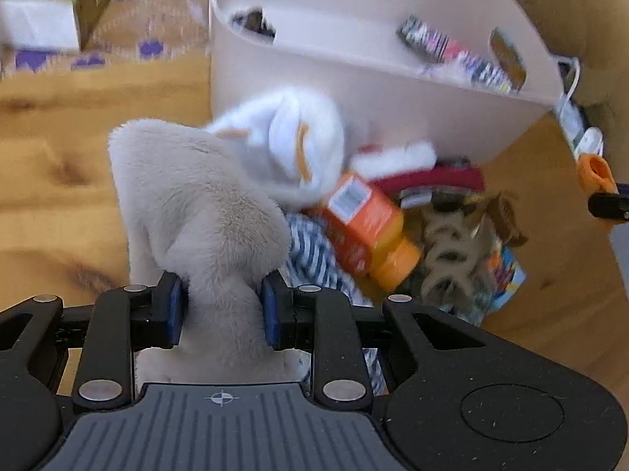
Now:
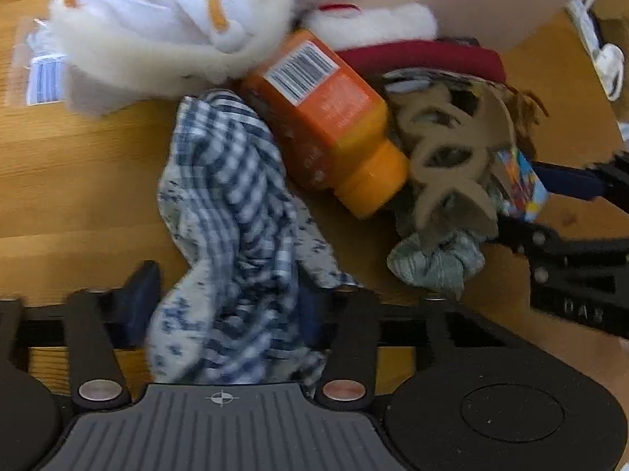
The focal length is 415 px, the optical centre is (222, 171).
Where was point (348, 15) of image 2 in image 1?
[377, 155]
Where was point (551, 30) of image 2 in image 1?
[535, 129]
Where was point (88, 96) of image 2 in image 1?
hidden
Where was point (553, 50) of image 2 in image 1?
[536, 147]
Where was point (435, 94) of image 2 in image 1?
[436, 204]
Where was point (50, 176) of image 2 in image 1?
hidden
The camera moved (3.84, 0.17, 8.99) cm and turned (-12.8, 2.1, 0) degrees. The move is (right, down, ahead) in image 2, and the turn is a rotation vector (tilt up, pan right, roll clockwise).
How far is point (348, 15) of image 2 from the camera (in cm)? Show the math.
Match in image 1: (377, 155)
Lens distortion: too large to triangulate
Depth by eye ~ 18.7 cm
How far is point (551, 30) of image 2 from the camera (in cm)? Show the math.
Match in image 1: (535, 129)
Lens distortion: too large to triangulate
Depth by eye ~ 29.0 cm
